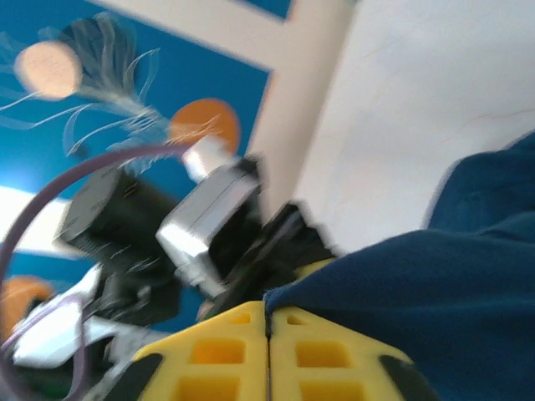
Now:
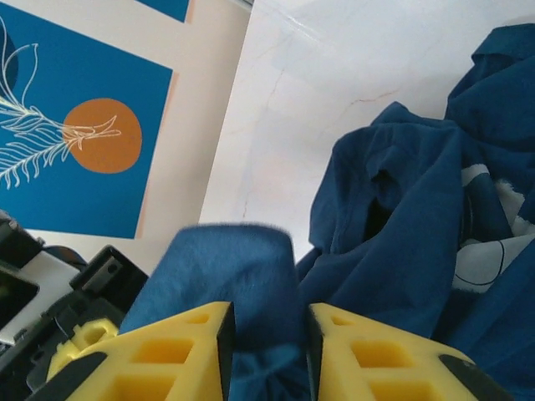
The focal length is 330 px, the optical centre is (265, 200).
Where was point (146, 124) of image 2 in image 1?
[245, 118]
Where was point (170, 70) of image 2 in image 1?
[269, 70]
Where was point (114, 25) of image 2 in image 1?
[224, 28]
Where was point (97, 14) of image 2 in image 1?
[209, 19]
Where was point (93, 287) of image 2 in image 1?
moved
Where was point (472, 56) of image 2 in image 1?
out of view
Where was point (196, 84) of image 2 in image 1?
[294, 84]
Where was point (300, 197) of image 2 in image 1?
[401, 212]
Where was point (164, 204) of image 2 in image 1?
hidden
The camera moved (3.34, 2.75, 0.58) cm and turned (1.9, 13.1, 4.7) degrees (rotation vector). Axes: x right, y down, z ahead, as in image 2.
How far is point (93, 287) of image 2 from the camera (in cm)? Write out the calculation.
Same point in image 1: it moved, so can't triangulate
Depth ≈ 20.5 cm
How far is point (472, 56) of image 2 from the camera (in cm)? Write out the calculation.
Same point in image 1: out of view, so can't triangulate
Depth ≈ 31.4 cm
